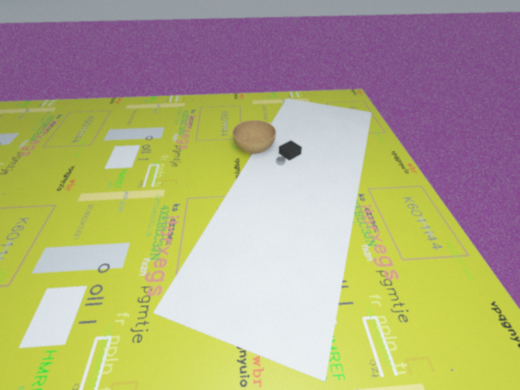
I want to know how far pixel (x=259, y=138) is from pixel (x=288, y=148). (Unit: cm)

~7.4 cm

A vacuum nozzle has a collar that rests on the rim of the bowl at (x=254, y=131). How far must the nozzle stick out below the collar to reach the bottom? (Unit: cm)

~3.0 cm

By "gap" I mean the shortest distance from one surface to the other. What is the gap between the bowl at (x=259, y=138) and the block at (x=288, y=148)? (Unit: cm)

~1.3 cm

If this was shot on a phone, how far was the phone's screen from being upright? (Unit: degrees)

~45 degrees

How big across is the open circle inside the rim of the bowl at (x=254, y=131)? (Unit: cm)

~8.0 cm

